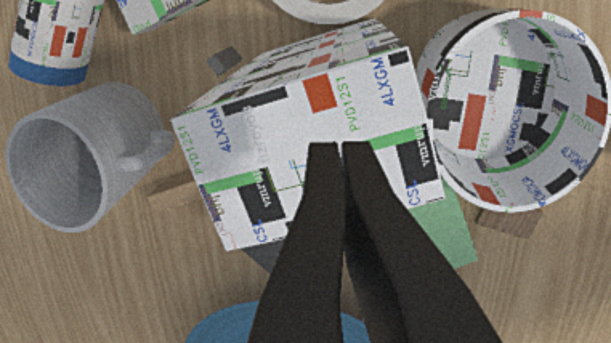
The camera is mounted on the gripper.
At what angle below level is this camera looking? Approx. 67°
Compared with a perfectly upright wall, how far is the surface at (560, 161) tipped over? Approx. 1°
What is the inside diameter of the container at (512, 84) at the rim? Approx. 12.2 cm
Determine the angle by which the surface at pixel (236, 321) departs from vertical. Approx. 66°
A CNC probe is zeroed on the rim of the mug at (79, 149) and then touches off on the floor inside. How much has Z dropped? Approx. 10.0 cm
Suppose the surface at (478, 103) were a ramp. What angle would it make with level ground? Approx. 0°
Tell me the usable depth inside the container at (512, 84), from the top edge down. Approx. 7.9 cm
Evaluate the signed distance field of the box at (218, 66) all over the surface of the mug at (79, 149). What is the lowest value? Approx. 6.2 cm
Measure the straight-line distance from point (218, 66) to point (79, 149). Approx. 17.4 cm
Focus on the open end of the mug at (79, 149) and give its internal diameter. Approx. 8.2 cm
